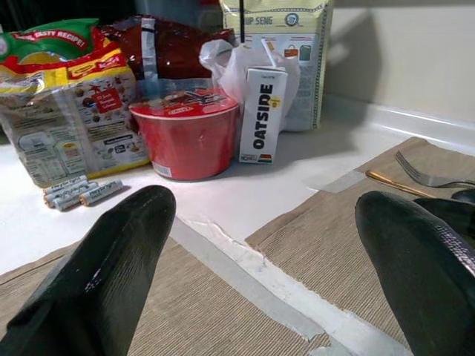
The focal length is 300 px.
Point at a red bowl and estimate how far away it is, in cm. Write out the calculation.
Location: (187, 127)
Opposite edges: (147, 146), (236, 123)
Apparent span = √((236 − 147)² + (146 − 123)²) = 92 px
True span ≈ 10.7 cm
Depth = focal length × true span ÷ apparent span = 300 × 10.7 ÷ 92 = 34.9 cm
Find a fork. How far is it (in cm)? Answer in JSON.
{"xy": [429, 181], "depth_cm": 34.4}
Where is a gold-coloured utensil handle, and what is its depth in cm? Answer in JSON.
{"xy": [375, 176], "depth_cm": 35.6}
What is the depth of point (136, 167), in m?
0.390
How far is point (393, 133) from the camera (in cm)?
47.5
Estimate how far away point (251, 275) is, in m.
0.230
